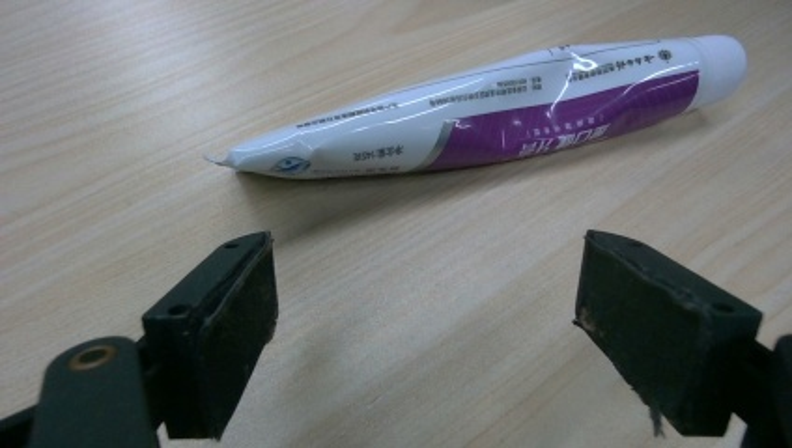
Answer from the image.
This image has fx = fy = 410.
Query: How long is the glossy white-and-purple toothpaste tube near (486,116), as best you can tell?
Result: Approx. 7.4 in
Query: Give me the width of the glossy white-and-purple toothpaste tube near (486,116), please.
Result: Approx. 1.3 in
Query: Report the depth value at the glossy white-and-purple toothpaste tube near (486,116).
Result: Approx. 5.6 in
